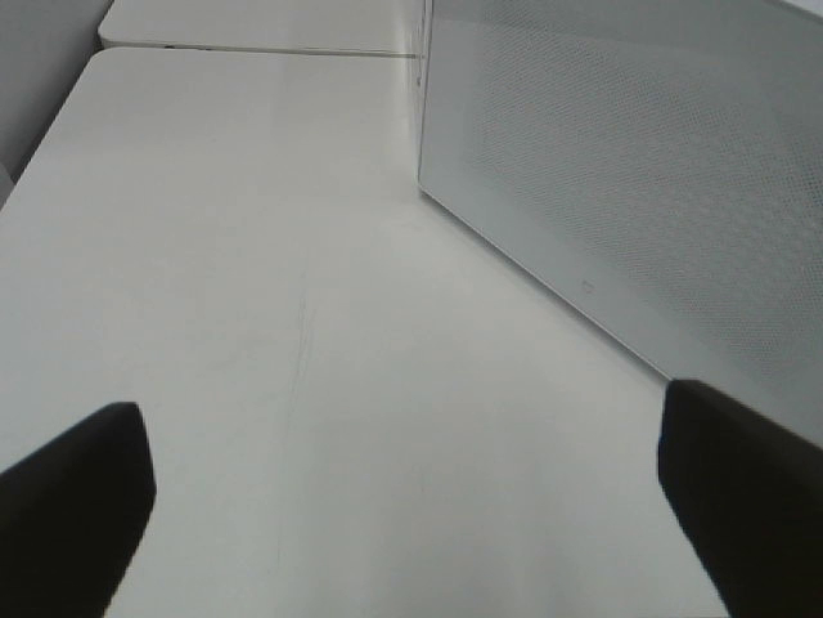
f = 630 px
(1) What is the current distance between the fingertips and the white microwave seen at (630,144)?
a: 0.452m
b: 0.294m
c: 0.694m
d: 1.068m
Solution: b
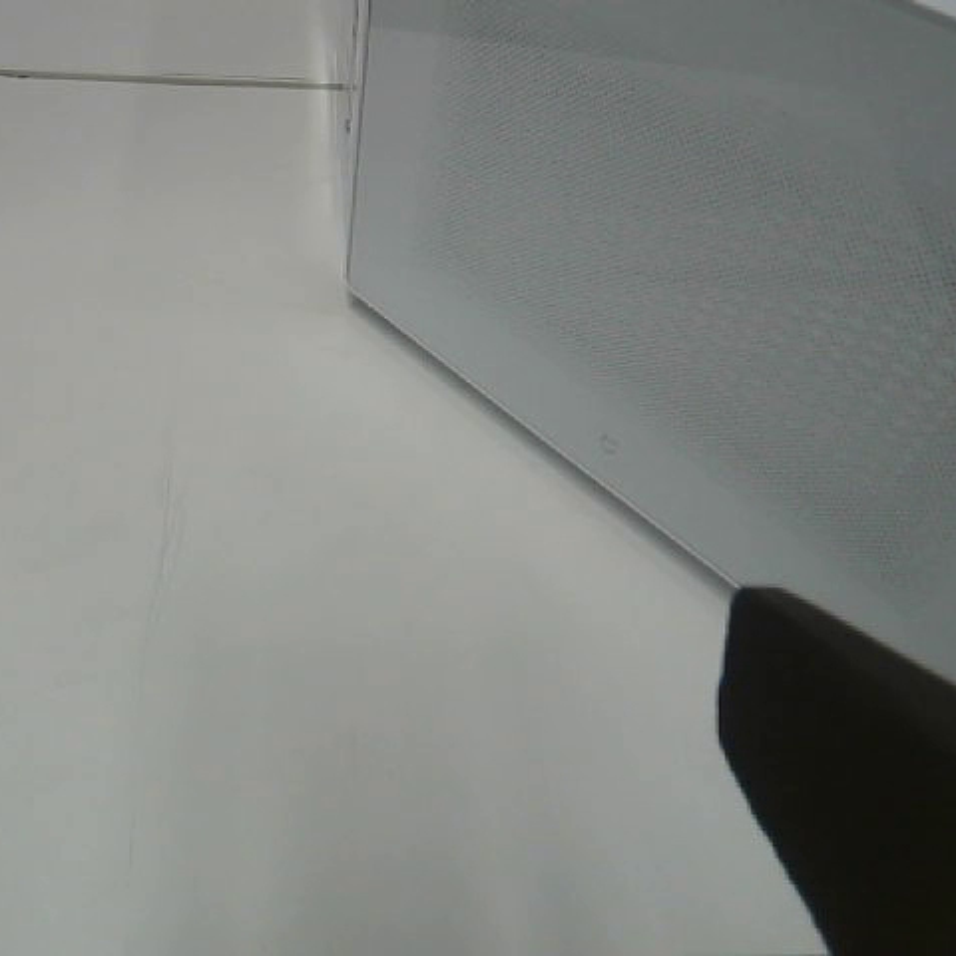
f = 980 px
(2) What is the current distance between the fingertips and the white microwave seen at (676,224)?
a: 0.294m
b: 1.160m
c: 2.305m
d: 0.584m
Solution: a
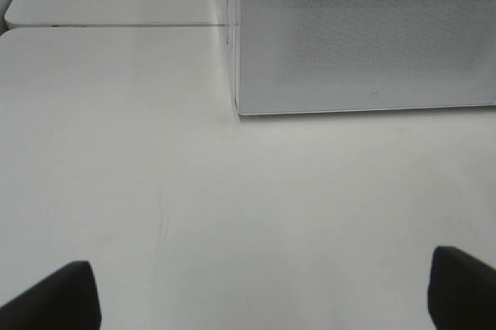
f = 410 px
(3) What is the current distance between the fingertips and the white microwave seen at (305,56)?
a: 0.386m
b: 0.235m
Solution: a
